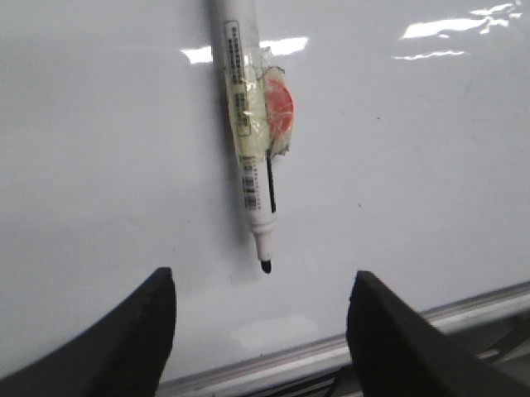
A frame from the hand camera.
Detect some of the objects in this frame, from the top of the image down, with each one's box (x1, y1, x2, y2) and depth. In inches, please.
- white marker pen: [216, 0, 276, 273]; 6.3 in
- clear plastic wrapper: [226, 48, 293, 162]; 6.5 in

